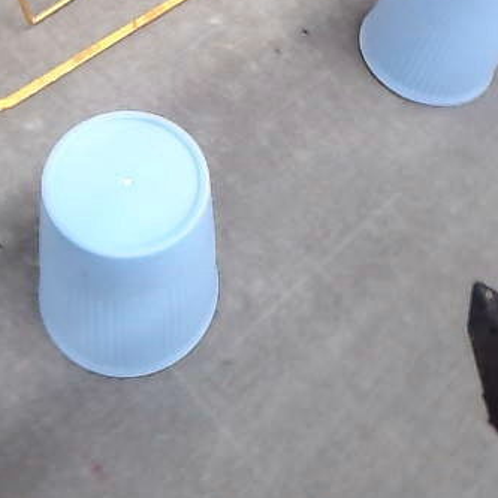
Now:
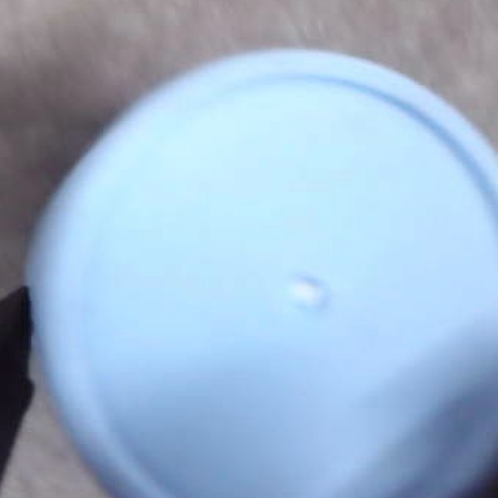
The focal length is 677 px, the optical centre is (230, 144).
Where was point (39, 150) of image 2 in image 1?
hidden
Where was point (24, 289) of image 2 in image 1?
on the gripper
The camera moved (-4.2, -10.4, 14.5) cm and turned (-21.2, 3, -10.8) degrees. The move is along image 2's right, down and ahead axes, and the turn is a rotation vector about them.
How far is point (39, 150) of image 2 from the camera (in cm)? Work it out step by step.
Match in image 1: hidden, so can't triangulate
Depth: about 17.7 cm
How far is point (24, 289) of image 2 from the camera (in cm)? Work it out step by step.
Match in image 1: it moves with the camera, so can't triangulate
Depth: about 12.6 cm
